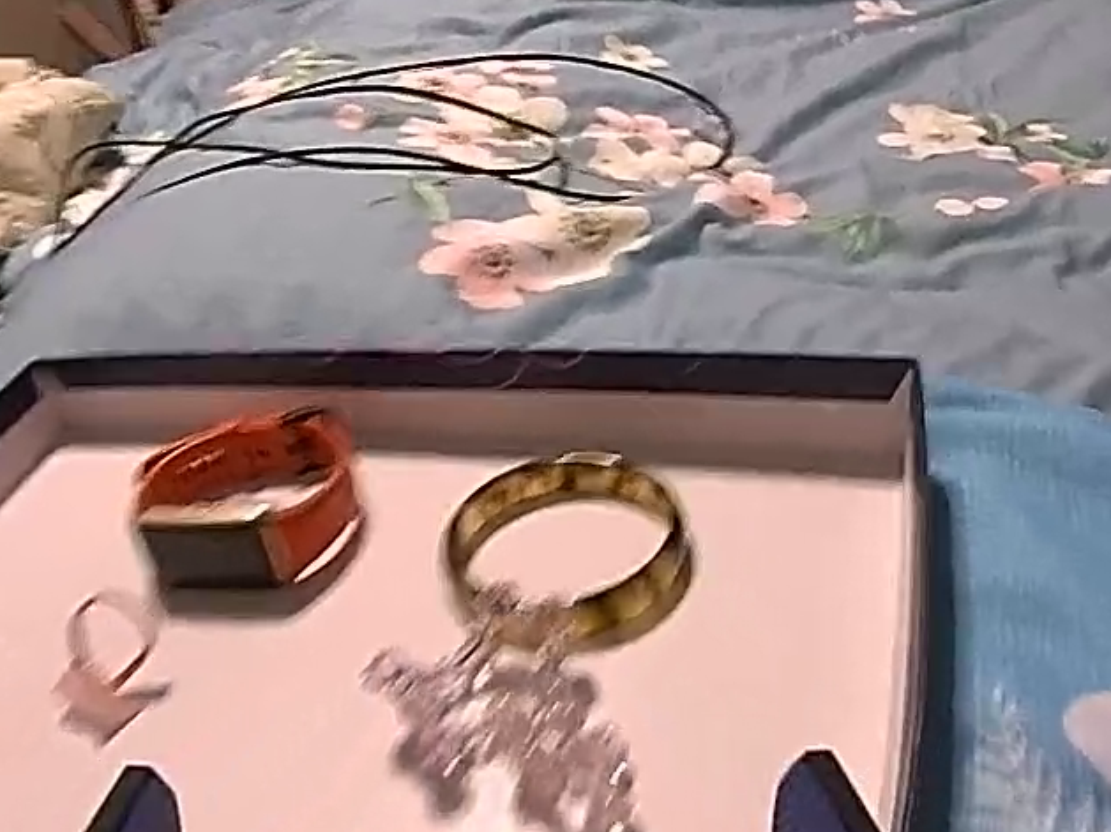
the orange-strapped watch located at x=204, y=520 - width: 6.1 cm
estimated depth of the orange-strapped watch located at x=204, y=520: 28.0 cm
